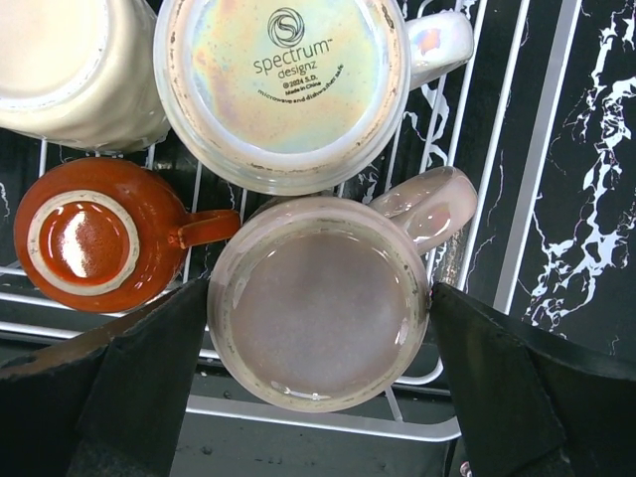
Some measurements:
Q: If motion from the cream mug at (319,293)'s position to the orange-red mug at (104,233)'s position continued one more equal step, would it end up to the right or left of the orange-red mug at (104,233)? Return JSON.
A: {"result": "left"}
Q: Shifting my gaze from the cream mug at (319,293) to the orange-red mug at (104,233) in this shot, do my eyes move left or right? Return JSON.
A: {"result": "left"}
